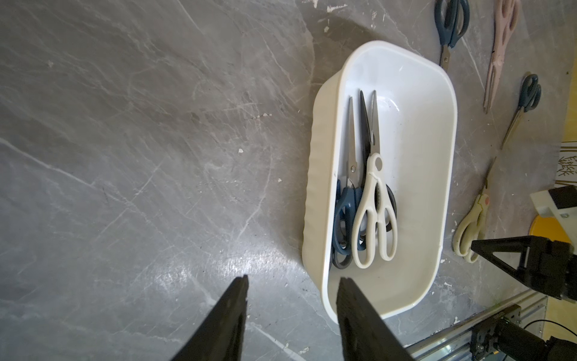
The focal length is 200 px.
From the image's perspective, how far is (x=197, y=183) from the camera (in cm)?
18.2

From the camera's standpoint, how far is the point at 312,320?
0.249m

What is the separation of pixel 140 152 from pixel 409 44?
339 mm

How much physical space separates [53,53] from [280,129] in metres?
0.172

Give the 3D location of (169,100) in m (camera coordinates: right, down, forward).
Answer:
(-0.101, -0.057, 0.168)

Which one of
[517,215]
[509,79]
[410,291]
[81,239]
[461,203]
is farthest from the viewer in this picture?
[517,215]

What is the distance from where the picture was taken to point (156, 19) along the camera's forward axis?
0.522 feet

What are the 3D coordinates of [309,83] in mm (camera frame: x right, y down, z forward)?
(21, -92, 218)

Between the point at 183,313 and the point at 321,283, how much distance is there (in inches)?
5.18

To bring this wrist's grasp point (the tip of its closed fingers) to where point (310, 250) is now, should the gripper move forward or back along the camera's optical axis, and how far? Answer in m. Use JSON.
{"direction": "forward", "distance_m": 0.108}

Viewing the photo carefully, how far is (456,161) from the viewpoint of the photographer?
1.124ft

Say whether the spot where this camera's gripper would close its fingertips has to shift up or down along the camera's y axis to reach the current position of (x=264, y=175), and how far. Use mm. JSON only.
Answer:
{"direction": "up", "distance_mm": 50}

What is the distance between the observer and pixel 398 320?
1.042 feet

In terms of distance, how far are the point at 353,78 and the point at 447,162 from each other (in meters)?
0.138

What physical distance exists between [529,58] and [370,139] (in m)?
0.473

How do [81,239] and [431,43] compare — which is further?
[431,43]

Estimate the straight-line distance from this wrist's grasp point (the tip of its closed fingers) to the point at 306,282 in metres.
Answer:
0.162

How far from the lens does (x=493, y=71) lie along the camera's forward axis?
14.18 inches

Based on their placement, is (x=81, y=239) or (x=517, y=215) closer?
(x=81, y=239)

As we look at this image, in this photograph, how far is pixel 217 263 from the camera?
7.70 inches

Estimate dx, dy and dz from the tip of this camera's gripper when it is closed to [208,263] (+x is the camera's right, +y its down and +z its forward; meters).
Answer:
(-0.078, 0.028, 0.097)

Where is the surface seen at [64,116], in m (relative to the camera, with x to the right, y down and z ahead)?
(-0.160, -0.039, 0.143)

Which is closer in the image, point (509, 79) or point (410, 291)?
point (410, 291)

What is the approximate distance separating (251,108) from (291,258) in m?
0.158

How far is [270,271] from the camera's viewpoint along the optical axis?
219 mm

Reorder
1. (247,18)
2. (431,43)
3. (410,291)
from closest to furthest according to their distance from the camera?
(247,18)
(410,291)
(431,43)

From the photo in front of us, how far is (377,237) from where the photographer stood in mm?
270
